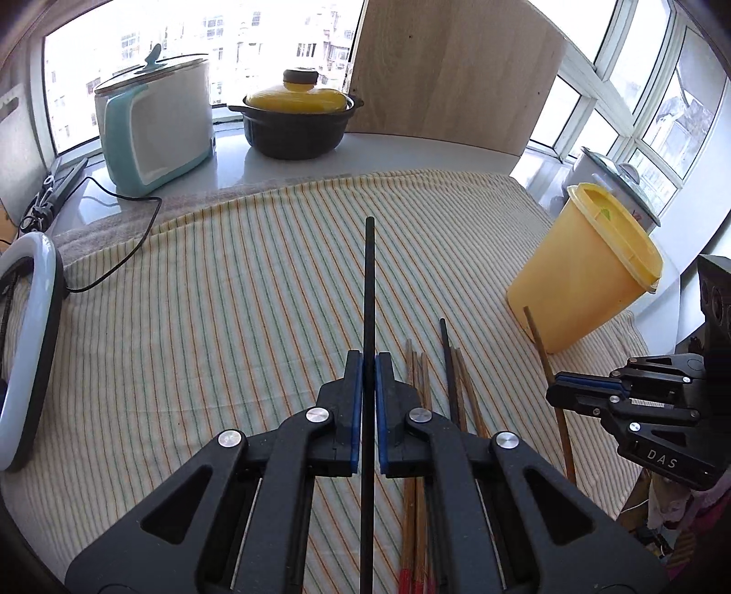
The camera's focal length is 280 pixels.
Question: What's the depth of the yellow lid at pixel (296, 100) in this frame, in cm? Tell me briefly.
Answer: The camera is 29.0 centimeters from the yellow lid at pixel (296, 100).

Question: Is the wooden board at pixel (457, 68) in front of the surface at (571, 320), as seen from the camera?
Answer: no

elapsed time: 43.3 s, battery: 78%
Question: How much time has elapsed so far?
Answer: 43.3 s

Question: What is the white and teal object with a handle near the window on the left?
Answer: It looks like an electric kettle.

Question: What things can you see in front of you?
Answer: Kettle, cooking pot, yellow bucket, chopsticks, striped cloth, wooden panel, windows, a black cable and gripper parts.

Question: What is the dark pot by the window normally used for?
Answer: It is normally used for cooking food such as soups and stews.

